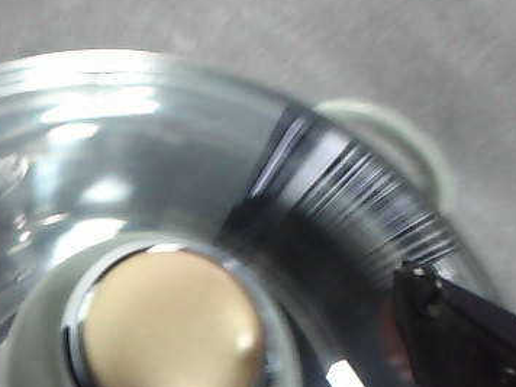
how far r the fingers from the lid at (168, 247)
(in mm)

Around 25 mm.

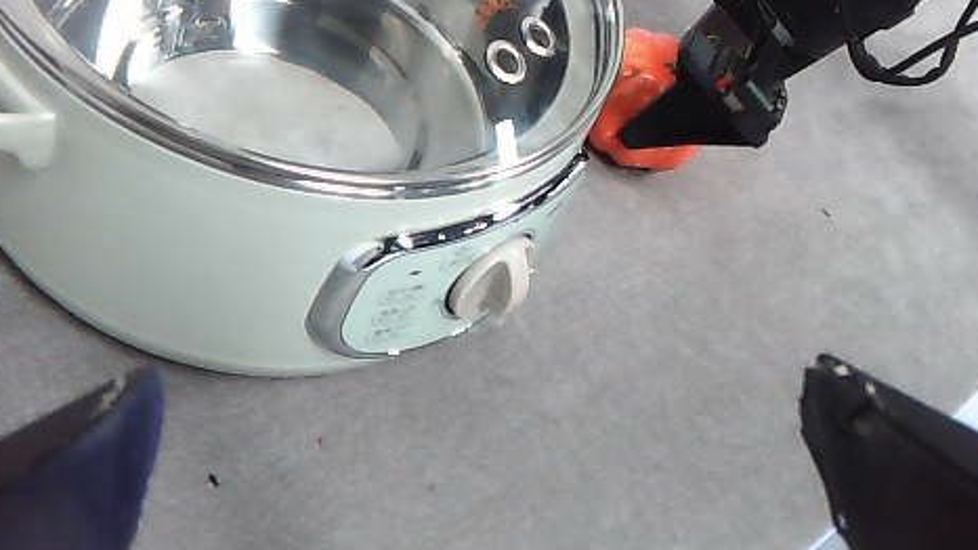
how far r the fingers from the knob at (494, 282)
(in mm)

Around 212 mm.

